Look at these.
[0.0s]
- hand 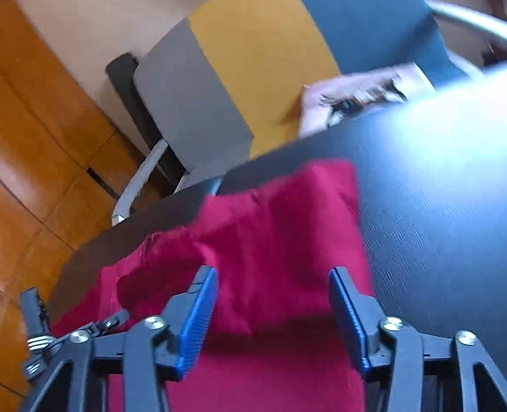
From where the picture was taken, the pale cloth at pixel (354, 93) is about 627 millimetres away.
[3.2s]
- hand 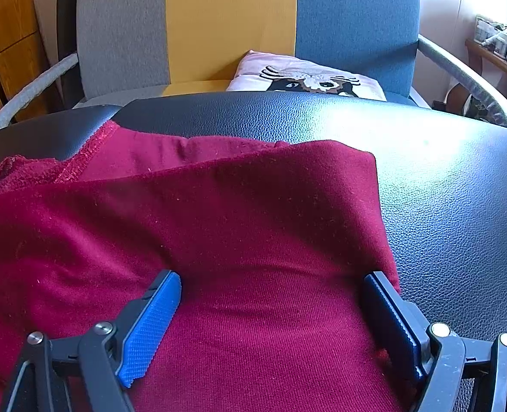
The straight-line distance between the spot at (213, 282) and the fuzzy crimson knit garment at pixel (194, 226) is 27 millimetres.
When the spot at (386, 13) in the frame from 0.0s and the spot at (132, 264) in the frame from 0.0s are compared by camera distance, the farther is the spot at (386, 13) in the frame from 0.0s.
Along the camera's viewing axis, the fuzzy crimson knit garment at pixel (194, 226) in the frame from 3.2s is 120 millimetres out.
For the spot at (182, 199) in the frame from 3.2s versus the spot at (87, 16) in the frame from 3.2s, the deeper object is the spot at (87, 16) in the frame from 3.2s.
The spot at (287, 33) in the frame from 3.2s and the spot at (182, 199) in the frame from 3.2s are 690 millimetres apart.
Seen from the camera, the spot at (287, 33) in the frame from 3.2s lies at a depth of 612 millimetres.
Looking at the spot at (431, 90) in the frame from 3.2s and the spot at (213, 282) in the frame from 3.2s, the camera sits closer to the spot at (213, 282) in the frame from 3.2s.
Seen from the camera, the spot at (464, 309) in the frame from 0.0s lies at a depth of 119 millimetres.
